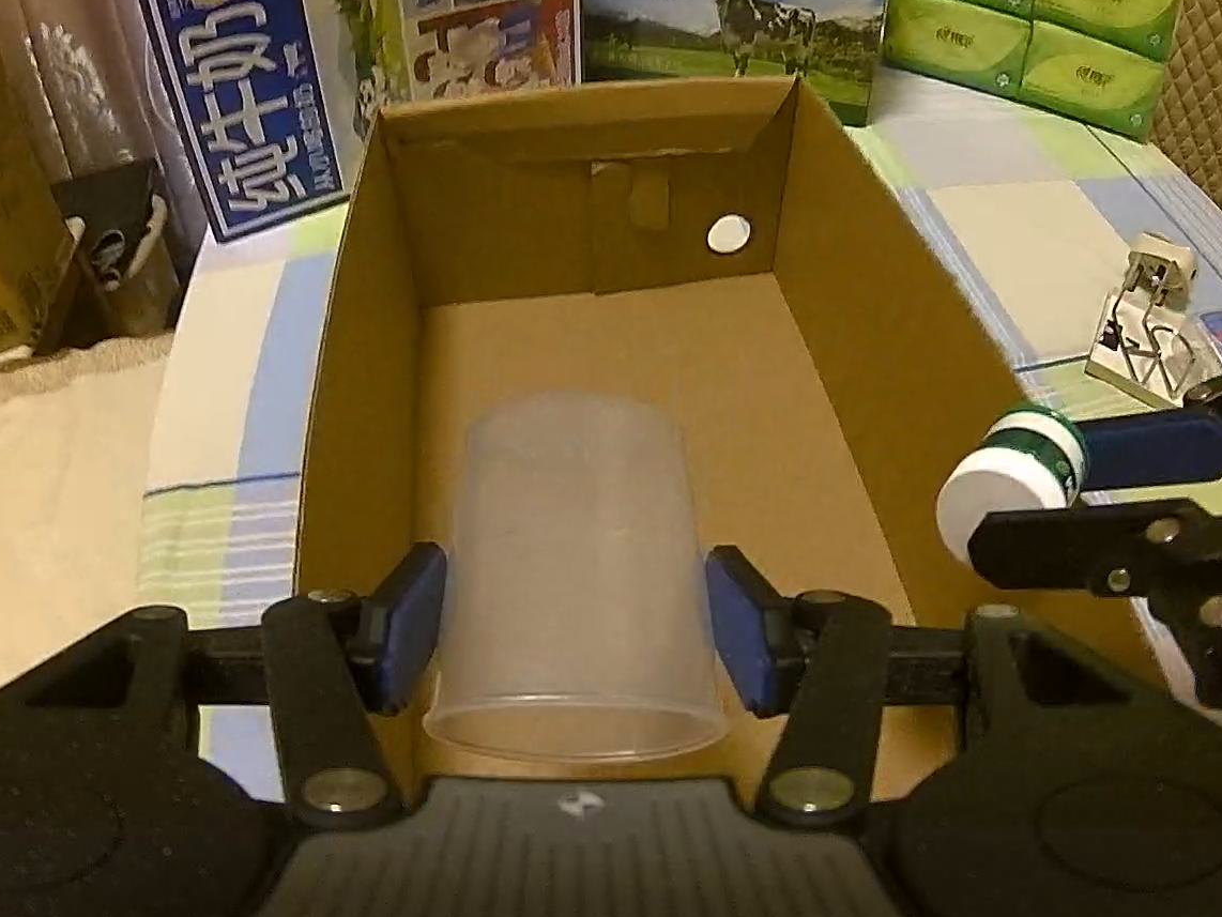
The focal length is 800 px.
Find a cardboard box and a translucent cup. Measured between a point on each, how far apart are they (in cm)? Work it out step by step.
Cardboard box: at (868, 289), depth: about 32.5 cm
Translucent cup: at (574, 567), depth: about 13.3 cm
Difference across the image: about 14.1 cm
Depth difference = 32.5 - 13.3 = 19.2 cm
Straight-line distance = sqrt(difference across the image^2 + depth difference^2) = sqrt(14.1^2 + 19.2^2) = 23.8 cm
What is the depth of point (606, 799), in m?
0.058
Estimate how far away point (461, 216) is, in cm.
40.3
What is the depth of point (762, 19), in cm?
53.8
